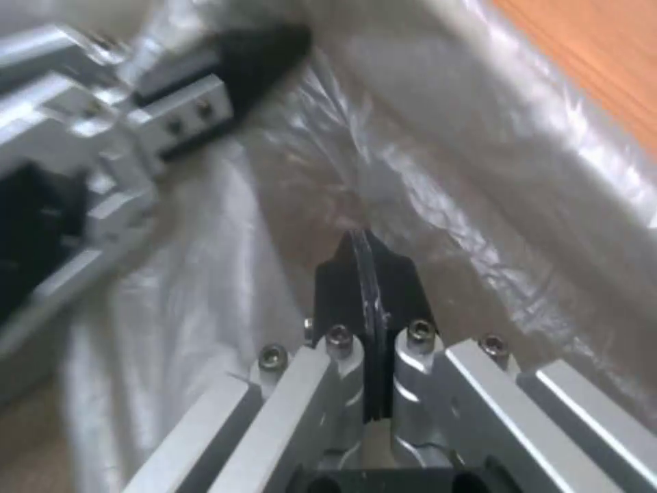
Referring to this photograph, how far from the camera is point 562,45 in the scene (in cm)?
27.5

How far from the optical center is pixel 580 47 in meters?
0.277

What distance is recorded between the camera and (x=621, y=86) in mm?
256
